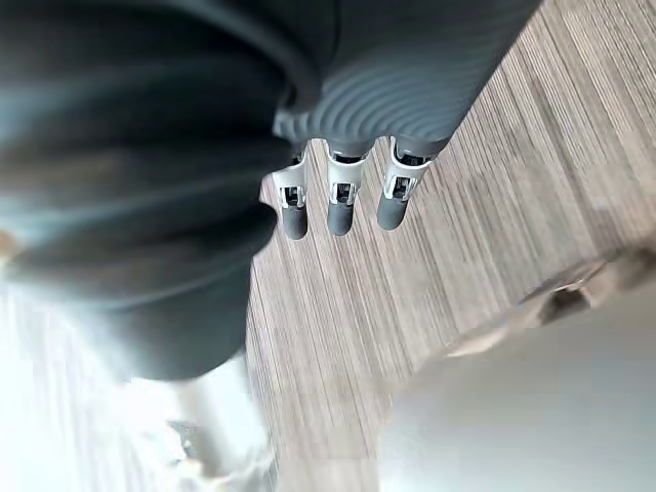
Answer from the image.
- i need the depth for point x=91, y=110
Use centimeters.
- 4.3 centimeters
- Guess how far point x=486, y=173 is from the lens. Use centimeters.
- 55.6 centimeters
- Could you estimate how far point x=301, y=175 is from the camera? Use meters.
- 0.145 meters
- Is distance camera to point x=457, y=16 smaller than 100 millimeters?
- yes
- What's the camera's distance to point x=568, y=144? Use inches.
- 19.7 inches
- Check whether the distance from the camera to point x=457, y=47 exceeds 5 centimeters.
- yes
